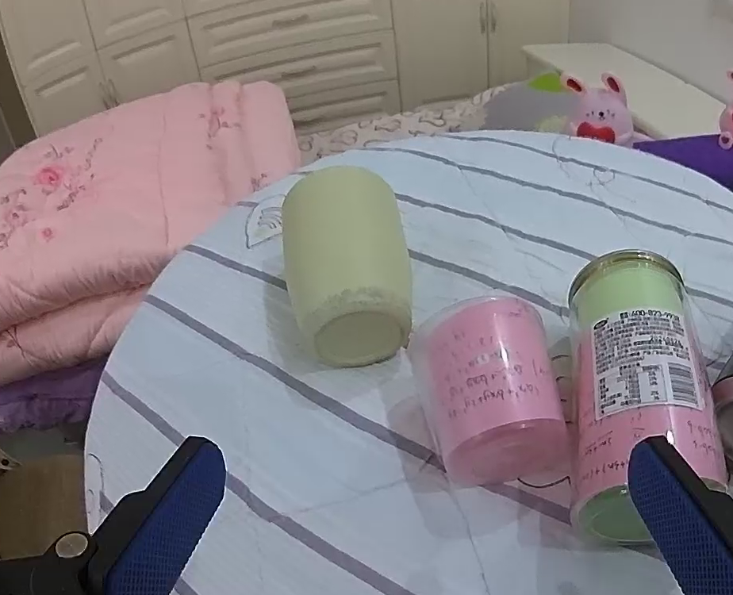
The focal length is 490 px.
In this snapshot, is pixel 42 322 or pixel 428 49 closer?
pixel 42 322

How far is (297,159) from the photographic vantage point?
1123 mm

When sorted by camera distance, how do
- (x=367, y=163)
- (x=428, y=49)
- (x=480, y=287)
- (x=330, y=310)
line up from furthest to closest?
1. (x=428, y=49)
2. (x=367, y=163)
3. (x=480, y=287)
4. (x=330, y=310)

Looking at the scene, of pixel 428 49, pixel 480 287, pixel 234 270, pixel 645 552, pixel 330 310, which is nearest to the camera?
pixel 645 552

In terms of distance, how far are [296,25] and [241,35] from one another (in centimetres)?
21.7

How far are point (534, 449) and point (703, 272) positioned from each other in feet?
0.69

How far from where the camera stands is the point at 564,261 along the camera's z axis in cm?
32.0

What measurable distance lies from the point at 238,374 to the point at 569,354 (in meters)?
0.20

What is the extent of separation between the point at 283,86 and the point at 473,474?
193.1 centimetres

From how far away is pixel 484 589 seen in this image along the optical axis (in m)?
0.18

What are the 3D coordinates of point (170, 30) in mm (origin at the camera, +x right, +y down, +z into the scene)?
(-794, -1028, 1598)

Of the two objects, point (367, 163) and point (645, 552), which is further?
point (367, 163)

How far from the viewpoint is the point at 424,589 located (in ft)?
0.59

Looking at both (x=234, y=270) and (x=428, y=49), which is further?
(x=428, y=49)

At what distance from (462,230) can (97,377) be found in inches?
30.88

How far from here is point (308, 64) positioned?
1.81 meters

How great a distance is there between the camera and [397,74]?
1.89 metres

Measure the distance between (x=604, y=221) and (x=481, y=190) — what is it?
106mm

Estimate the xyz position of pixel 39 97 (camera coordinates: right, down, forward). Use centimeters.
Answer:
(-142.3, -83.5, 161.8)

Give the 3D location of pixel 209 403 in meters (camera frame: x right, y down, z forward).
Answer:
(-0.093, 0.062, 0.275)

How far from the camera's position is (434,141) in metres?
0.47

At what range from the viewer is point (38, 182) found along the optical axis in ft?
3.21

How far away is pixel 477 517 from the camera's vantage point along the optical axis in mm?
202
